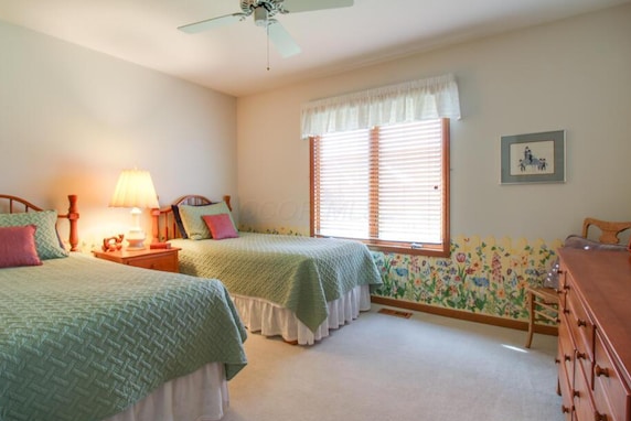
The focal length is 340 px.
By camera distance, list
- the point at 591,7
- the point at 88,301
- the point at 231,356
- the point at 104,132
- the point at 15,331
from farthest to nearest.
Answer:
the point at 104,132 > the point at 591,7 > the point at 231,356 > the point at 88,301 > the point at 15,331

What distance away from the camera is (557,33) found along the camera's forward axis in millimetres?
2717

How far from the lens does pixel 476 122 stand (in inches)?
120

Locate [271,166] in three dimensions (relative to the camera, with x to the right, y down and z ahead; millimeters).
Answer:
(-564, -564, 4385)

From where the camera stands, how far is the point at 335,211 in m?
3.94

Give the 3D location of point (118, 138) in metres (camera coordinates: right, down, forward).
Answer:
(-1.96, -0.72, 3.34)

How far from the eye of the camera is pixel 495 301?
3038 mm

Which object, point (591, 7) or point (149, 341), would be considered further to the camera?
point (591, 7)

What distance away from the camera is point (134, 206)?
9.78 ft

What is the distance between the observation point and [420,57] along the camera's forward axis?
3.30 m

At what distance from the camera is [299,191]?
13.7 ft

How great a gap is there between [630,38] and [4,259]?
4537mm

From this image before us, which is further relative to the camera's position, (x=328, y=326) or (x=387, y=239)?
(x=387, y=239)

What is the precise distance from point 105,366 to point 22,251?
1528mm

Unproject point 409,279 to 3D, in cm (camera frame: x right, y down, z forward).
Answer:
(94, 69, 344)

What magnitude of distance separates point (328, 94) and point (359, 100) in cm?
46

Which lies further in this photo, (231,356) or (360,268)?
(360,268)

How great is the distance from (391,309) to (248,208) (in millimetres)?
2274

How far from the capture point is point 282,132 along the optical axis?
4277mm

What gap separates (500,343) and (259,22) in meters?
2.91

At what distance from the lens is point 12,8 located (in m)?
2.41

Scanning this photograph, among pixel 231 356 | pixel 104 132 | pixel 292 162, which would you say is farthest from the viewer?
pixel 292 162

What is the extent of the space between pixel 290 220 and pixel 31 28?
2.99 m
